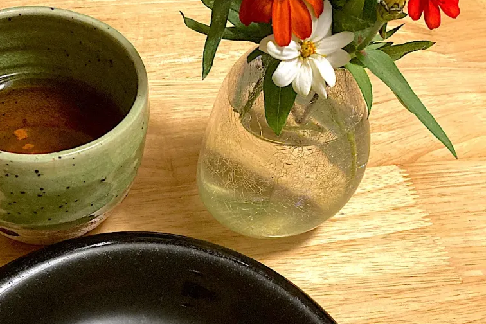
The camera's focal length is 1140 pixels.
Going straight from the dark brown tea @ (x=36, y=116) to point (x=204, y=289) covers 11.5 cm.
From the lens, the clear glass vase @ (x=285, y=160) is about 52.2 cm away.
The dark brown tea @ (x=36, y=116) is at a depth of 53.9 cm.
Looking through the camera, point (x=204, y=289) is about 51.7 cm away.
The distance separating point (x=335, y=238) and the clear glass vase @ (x=285, y=160) is roughly 7.1 cm.
